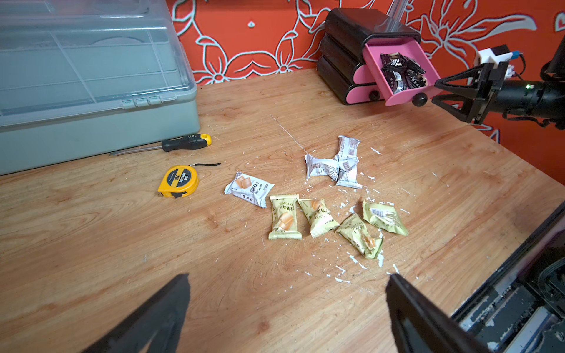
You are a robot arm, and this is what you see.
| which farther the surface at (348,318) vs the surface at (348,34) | the surface at (348,34) |
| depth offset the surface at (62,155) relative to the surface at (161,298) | 0.29 m |
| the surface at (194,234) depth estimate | 0.32 m |
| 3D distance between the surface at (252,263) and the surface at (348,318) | 0.15 m |
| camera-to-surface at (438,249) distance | 0.34 m |
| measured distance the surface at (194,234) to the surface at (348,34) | 0.57 m |
